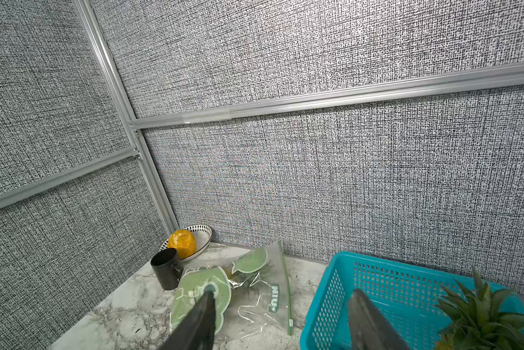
[request] Say whether the pineapple is less than 190 millimetres from the pincer tips.
[reply] no
